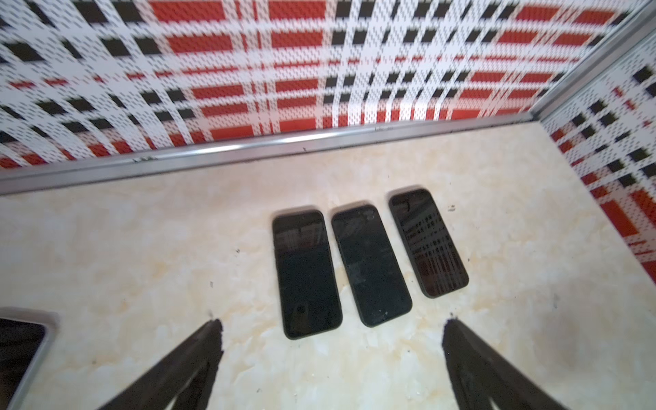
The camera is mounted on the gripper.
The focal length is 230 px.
Could you work out how far sideways the hand must move to line up with the dark-rimmed phone at x=311, y=303 in inches?
left 1.0 inches
how much further forward from the gripper tips to the dark-rimmed phone at x=311, y=303
I need it in inches.
5.7 inches
